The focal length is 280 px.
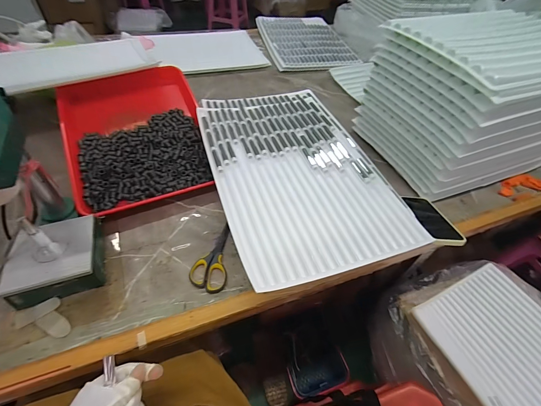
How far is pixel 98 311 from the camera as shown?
17.34 inches

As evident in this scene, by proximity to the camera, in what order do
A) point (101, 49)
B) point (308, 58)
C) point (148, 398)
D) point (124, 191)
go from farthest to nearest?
point (308, 58), point (101, 49), point (124, 191), point (148, 398)

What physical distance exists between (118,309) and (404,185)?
0.665 m

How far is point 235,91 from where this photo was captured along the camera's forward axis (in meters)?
0.908

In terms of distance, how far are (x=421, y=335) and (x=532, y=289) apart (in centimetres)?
33.7

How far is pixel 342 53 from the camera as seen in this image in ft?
3.732

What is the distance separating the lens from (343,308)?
3.183 ft

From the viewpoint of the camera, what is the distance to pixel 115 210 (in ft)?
1.771

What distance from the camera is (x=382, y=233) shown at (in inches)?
19.31

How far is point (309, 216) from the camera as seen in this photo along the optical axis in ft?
1.652

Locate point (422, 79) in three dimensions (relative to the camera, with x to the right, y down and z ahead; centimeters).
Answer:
(30.8, -25.1, 56.5)

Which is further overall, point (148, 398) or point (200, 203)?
point (200, 203)

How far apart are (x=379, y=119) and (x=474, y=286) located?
19.90 inches

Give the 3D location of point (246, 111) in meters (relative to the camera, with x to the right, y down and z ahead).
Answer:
(-0.062, -0.232, 0.710)

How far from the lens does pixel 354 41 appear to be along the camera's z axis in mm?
1175

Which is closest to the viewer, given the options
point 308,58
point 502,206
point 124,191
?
point 124,191

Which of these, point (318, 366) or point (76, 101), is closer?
point (76, 101)

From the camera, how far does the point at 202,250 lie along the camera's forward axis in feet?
1.726

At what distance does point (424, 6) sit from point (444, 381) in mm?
1192

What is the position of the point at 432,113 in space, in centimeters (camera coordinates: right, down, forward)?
(32.9, -18.3, 56.8)

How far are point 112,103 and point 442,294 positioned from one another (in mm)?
976

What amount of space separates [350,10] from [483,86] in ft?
3.256

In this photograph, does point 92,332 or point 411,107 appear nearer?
point 92,332
